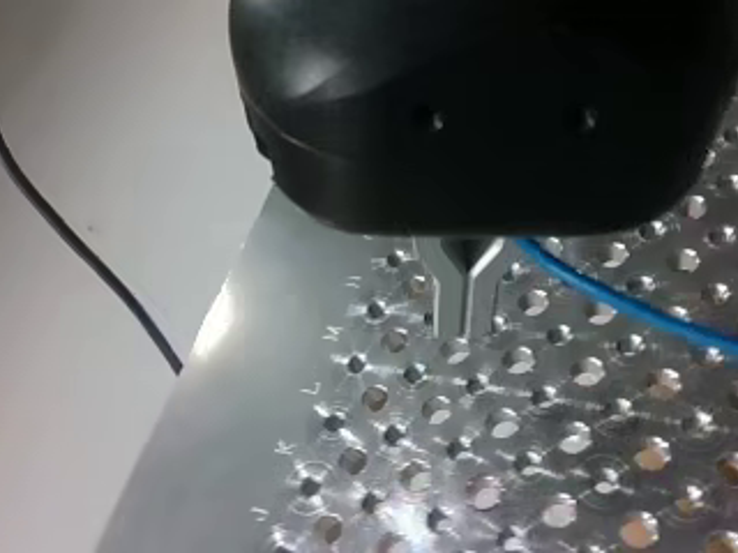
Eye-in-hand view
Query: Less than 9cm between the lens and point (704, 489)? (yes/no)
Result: no
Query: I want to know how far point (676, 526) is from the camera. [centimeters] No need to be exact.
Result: The depth is 17cm.
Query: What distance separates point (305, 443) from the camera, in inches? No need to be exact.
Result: Somewhere near 8in.
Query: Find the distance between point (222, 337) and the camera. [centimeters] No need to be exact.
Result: Somewhere near 25cm.
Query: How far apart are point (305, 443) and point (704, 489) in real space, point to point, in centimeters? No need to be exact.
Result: I get 11cm.
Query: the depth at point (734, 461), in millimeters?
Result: It's about 172mm away.
